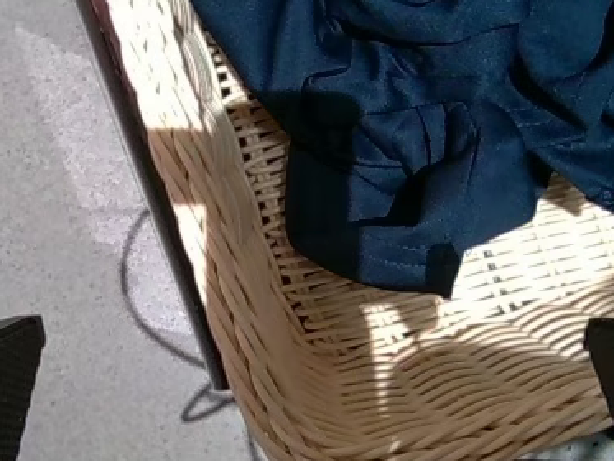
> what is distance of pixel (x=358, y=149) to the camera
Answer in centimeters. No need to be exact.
approximately 26 cm
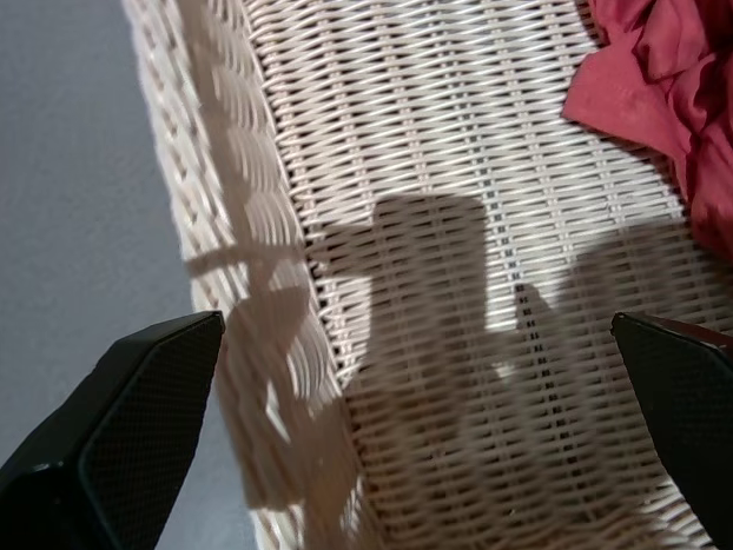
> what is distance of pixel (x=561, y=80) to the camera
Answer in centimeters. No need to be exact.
approximately 21 cm
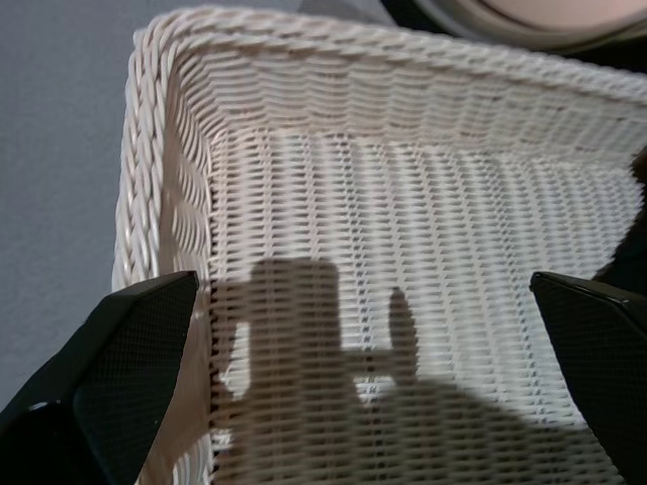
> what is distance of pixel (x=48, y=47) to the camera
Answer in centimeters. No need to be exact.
approximately 64 cm
